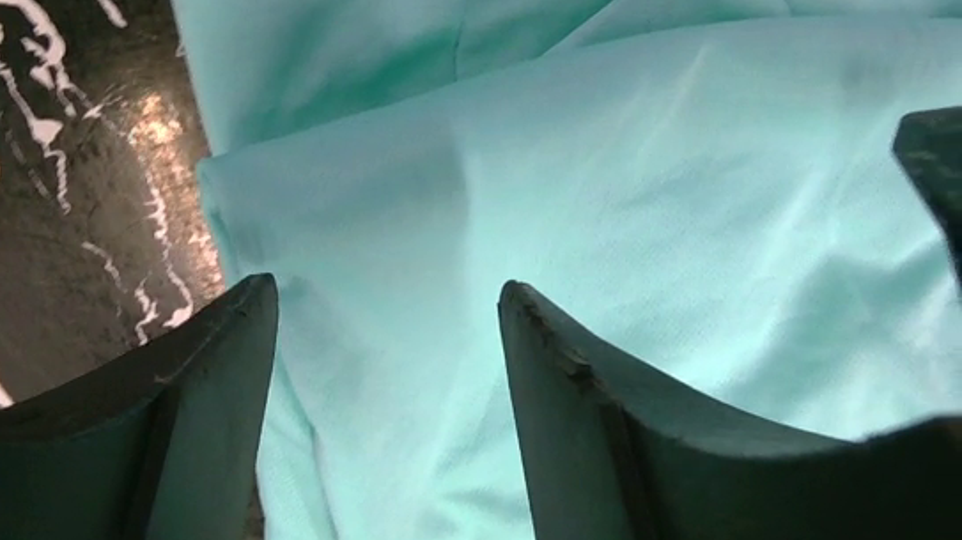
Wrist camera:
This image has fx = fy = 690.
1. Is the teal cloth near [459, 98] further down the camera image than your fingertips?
no
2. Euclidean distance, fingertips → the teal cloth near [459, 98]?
2 in
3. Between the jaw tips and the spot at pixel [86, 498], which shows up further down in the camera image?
the spot at pixel [86, 498]
